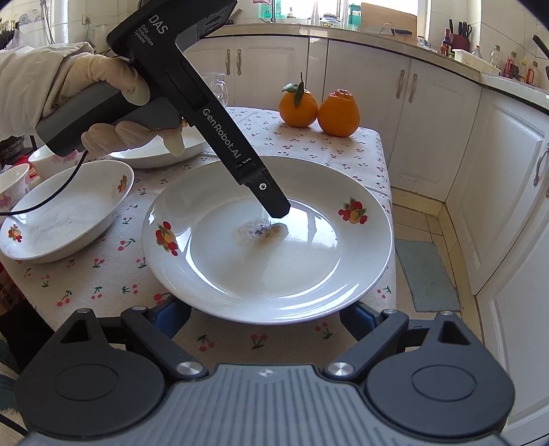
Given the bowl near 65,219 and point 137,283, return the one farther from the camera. The bowl near 65,219 is further away.
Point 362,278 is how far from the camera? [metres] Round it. Somewhere near 0.13 m.
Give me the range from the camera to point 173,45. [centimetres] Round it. Approximately 11 cm.
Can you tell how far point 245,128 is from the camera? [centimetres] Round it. Around 45 cm.
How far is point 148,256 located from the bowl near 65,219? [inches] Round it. Around 8 in, point to point.
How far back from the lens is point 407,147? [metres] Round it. I'd estimate 1.04 m.
